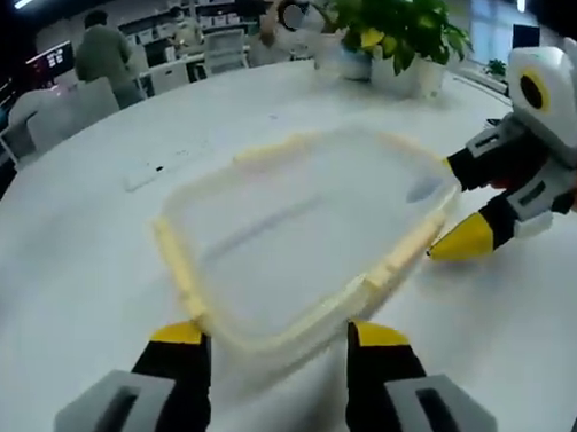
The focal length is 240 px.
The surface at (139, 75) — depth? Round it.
About 203 centimeters.

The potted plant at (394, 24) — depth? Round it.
About 37 centimeters.

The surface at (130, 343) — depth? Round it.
About 13 centimeters.

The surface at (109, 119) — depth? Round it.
About 58 centimeters.

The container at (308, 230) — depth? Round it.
About 18 centimeters.

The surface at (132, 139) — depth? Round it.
About 41 centimeters.

